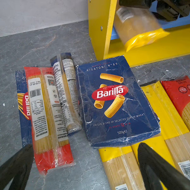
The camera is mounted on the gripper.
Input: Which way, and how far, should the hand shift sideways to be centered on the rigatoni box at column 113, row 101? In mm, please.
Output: 66 mm right, more or less.
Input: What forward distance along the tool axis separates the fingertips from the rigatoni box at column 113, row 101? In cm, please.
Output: The rigatoni box at column 113, row 101: 14.6 cm.
